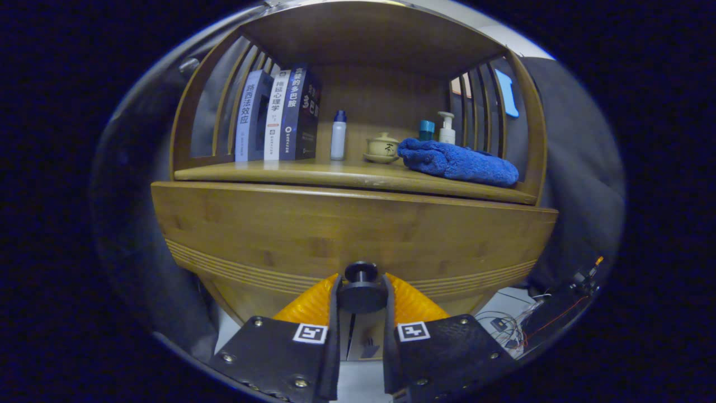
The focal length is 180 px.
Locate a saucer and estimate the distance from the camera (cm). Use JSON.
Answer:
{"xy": [381, 159], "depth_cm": 39.6}

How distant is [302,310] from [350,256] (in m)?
0.07

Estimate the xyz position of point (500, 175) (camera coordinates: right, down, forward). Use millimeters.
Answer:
(211, -58, 213)

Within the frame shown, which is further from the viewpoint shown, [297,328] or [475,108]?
[475,108]

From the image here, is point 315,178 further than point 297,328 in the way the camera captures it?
Yes

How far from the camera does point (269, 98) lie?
27.5 cm

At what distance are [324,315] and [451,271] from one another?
5.45 inches

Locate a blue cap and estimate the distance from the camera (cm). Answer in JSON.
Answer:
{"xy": [340, 116], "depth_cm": 37.0}

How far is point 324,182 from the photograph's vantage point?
0.508 ft

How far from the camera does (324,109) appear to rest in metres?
0.44

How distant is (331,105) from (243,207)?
0.45 metres

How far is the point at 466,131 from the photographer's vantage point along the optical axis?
38.9 cm

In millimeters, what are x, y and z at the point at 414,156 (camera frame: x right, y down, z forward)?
(87, -98, 276)

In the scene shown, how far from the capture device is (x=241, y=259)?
14.8 cm

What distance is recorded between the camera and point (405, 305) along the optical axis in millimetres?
95

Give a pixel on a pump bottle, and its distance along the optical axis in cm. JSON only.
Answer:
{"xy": [446, 127], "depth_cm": 40.8}

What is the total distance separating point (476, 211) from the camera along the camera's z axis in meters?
0.14

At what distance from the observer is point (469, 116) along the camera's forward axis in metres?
0.37

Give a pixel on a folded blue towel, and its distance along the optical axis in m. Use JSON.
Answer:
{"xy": [456, 163], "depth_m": 0.203}

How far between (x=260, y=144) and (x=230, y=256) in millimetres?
294

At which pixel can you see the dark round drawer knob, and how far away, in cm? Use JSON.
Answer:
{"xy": [361, 290], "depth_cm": 11.3}

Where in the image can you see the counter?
(313, 172)

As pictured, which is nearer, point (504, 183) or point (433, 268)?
point (433, 268)
